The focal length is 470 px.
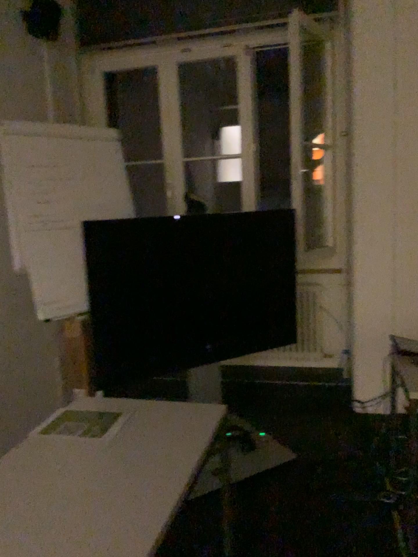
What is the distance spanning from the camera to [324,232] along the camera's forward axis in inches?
140

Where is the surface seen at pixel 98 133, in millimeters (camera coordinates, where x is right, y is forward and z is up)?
(-661, 2805, 839)

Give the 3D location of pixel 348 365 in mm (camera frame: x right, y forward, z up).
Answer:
(1078, 3592, -717)

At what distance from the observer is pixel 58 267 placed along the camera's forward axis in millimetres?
2547

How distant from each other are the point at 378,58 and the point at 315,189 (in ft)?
3.09

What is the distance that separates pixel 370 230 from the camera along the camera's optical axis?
117 inches

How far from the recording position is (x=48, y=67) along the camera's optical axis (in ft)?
10.5

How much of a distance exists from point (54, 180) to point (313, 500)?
2130mm

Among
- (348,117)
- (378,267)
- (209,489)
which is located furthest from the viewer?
(348,117)

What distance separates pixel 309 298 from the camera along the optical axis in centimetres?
357

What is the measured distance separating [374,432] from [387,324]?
0.68m

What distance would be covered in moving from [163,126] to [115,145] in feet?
2.98

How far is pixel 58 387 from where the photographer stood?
3242 mm

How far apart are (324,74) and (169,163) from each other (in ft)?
4.35

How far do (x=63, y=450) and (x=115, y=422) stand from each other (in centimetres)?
21

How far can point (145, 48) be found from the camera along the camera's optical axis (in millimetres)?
3602

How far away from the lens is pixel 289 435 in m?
2.87

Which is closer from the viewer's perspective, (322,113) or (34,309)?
(34,309)

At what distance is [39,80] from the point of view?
3100 mm

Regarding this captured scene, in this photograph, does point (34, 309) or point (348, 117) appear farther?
point (348, 117)

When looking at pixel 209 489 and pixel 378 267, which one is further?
pixel 378 267

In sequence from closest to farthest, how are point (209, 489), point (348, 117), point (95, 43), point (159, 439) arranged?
point (159, 439) < point (209, 489) < point (348, 117) < point (95, 43)

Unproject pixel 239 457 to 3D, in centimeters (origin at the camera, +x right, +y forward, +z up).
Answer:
(18, 263, -104)
